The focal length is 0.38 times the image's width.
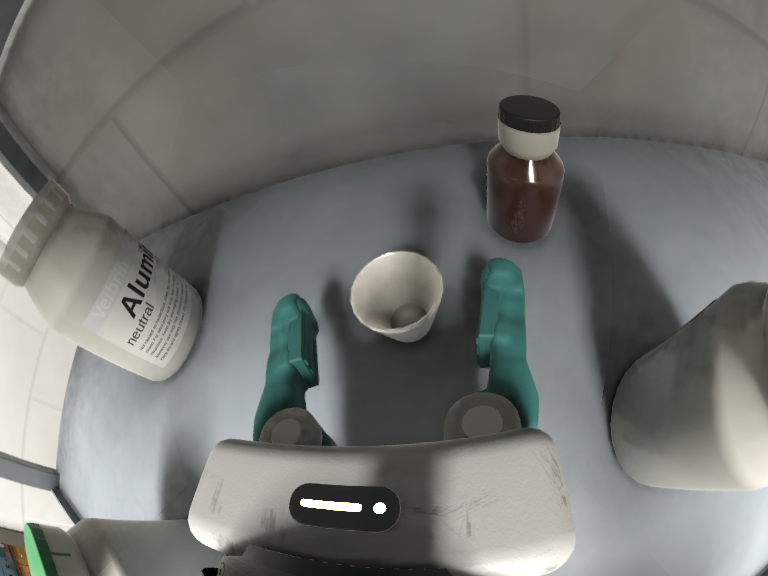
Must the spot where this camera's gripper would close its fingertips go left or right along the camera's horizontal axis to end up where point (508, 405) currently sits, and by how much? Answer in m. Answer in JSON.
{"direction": "right", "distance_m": 0.025}

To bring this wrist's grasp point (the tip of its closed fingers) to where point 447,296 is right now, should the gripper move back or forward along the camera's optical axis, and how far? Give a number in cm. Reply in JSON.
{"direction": "forward", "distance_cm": 3.6}

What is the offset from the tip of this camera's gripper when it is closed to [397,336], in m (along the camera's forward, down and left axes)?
(0.003, 0.018, -0.002)

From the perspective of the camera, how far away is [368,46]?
0.565 feet

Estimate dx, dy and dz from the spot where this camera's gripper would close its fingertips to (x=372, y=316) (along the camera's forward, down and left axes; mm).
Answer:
(16, 10, 10)

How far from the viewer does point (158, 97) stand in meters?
0.179

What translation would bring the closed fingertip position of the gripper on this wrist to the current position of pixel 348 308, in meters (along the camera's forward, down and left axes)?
(0.048, 0.009, 0.025)

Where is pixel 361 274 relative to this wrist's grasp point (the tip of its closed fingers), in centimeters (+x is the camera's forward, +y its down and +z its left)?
(1.3, -1.0, 1.5)

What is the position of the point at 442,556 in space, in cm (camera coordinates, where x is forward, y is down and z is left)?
(2.8, 3.7, -0.8)

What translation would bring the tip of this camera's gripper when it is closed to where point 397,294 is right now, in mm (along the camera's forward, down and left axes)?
(32, 0, -3)

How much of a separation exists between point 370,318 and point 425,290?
3.2cm

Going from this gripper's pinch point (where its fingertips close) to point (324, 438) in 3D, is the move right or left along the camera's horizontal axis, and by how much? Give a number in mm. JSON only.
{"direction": "left", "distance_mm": 21}

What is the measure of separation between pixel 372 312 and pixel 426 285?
0.097 ft

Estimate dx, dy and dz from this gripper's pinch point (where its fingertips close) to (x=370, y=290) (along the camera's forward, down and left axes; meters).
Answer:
(0.019, -0.002, 0.011)

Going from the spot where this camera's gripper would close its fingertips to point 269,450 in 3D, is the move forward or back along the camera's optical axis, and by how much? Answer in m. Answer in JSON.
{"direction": "back", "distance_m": 0.074}

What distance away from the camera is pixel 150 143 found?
0.222 meters

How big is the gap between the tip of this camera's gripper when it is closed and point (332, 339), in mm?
59

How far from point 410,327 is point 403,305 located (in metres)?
0.046

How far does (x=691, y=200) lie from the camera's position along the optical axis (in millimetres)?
139

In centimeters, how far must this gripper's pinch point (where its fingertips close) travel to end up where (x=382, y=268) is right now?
2.3
